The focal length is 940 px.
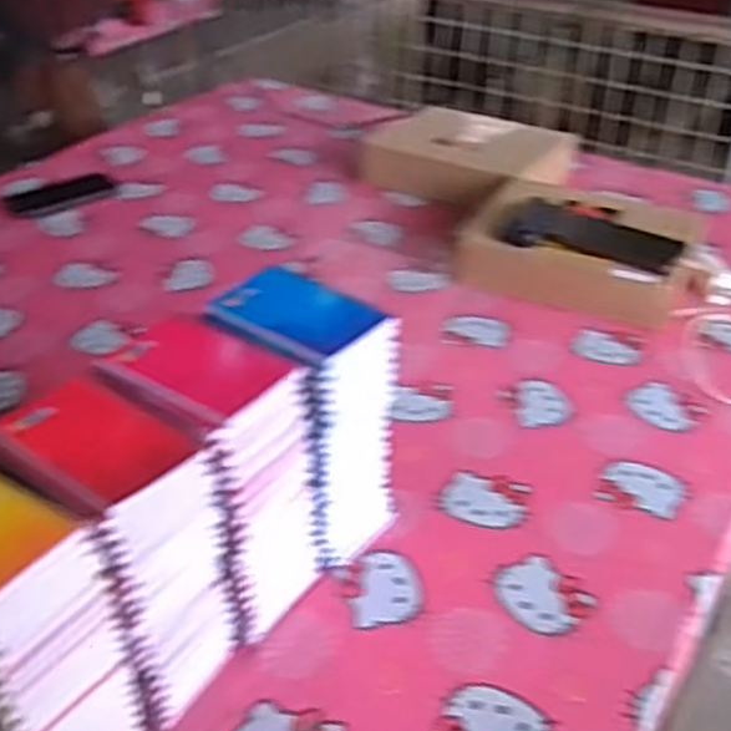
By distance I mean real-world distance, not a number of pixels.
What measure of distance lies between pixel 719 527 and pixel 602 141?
101.4 cm

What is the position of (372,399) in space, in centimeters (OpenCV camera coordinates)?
(0.6, 2.8, 77.3)

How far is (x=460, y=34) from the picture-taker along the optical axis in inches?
70.67

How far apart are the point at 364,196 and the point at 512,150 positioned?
0.830 feet

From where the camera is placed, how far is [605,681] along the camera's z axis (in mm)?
736

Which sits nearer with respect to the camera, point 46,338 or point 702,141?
point 46,338

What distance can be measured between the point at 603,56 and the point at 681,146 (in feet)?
0.691

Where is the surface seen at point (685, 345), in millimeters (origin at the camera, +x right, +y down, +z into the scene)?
(382, -24, 1121)

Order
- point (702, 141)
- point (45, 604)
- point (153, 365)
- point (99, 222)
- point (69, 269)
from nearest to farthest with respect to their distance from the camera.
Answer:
point (45, 604) → point (153, 365) → point (69, 269) → point (99, 222) → point (702, 141)

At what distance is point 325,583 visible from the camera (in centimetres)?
81.8

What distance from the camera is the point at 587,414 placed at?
3.381ft

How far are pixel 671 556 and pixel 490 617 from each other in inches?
7.42

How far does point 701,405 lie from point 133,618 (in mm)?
679

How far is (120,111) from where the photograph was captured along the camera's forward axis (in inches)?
100.32

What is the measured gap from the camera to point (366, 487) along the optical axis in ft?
2.763

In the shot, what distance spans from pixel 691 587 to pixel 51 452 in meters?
0.554

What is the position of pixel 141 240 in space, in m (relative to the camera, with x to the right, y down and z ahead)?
(-0.336, -0.186, 1.415)

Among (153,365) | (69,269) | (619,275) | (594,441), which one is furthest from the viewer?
(69,269)

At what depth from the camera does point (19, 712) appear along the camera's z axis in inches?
21.99

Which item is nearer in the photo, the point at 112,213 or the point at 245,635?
the point at 245,635

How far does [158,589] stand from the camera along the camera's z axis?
0.633m

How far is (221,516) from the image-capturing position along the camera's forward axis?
26.33 inches

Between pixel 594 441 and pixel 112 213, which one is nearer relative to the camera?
pixel 594 441
